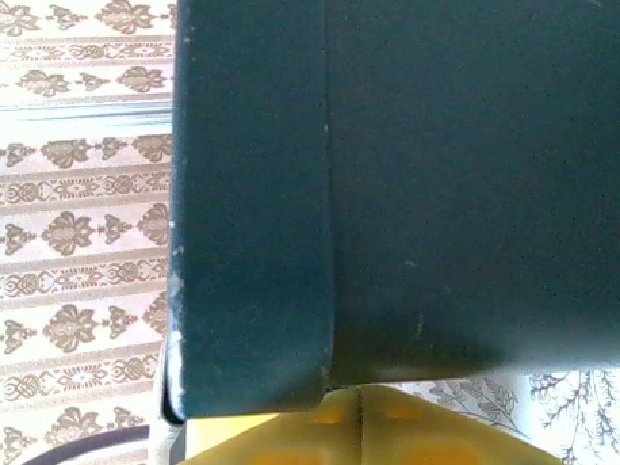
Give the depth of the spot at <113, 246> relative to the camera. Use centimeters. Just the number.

83.1

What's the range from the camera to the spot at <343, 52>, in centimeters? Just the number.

6.0

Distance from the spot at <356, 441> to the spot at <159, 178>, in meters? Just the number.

0.843

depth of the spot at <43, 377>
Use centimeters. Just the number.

76.7

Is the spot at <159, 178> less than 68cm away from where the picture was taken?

No.

